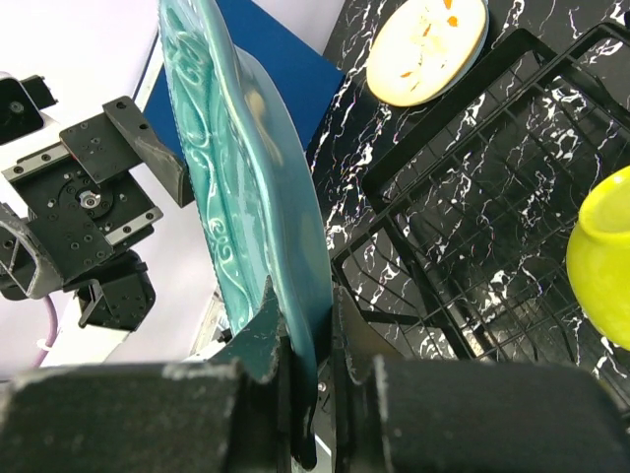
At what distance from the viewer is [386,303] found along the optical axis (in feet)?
1.94

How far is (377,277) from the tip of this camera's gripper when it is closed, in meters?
0.47

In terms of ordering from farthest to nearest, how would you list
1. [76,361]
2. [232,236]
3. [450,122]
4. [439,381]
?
[450,122] > [76,361] > [232,236] > [439,381]

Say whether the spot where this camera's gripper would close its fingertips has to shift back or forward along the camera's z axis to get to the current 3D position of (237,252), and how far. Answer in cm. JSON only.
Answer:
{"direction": "forward", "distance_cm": 3.9}

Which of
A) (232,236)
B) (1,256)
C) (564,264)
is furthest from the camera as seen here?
(564,264)

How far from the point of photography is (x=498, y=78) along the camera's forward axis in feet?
1.75

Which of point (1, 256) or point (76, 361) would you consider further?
point (76, 361)

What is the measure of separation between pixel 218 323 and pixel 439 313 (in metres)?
0.53

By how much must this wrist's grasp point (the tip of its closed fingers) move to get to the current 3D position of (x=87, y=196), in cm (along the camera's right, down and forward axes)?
(-17.7, -5.3, 14.6)

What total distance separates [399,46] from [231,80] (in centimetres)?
62.7

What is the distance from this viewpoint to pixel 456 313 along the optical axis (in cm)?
51.4

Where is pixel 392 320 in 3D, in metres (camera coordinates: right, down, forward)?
(0.109, 0.118, 0.571)

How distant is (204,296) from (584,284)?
802mm

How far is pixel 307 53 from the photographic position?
689mm

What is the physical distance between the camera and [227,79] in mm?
107

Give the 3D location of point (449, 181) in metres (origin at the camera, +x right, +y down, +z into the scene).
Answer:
(0.190, -0.086, 0.560)

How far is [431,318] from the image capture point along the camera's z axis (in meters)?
0.53

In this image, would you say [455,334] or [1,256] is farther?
[455,334]

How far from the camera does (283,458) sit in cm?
6.9

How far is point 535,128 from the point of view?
0.49 meters

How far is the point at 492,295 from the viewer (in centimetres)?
48.7

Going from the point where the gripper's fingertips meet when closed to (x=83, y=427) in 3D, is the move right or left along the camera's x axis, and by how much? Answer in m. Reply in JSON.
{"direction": "left", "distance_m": 0.017}

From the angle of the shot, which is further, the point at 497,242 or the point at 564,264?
the point at 497,242

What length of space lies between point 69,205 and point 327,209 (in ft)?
1.57

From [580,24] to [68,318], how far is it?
2.288 feet

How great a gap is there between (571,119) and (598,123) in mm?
29

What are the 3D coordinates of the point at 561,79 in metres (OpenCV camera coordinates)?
(0.308, -0.205, 0.484)
